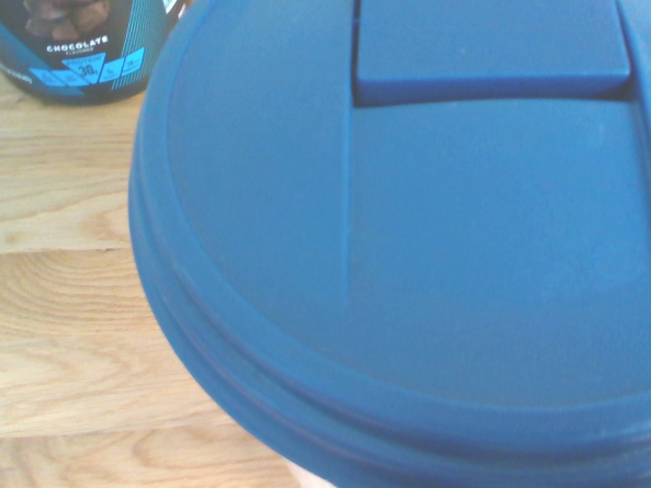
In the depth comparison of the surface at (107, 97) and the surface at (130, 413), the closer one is the surface at (130, 413).
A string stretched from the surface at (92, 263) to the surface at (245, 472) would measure 14.2 cm.
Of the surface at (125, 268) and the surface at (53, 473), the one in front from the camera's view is the surface at (53, 473).
